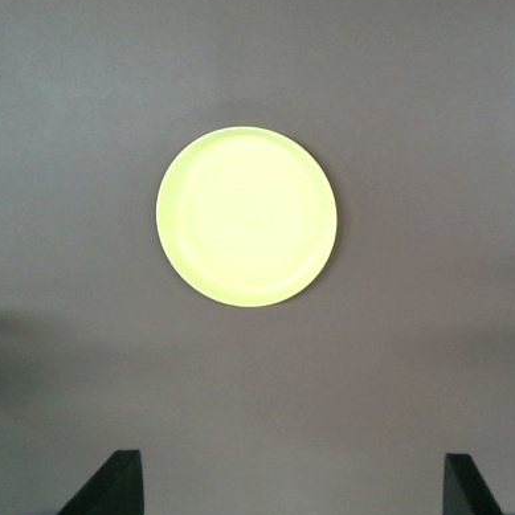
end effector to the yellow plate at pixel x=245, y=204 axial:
38.3 centimeters
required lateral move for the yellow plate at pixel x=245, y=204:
left
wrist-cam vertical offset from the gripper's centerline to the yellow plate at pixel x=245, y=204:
9.5 centimeters up
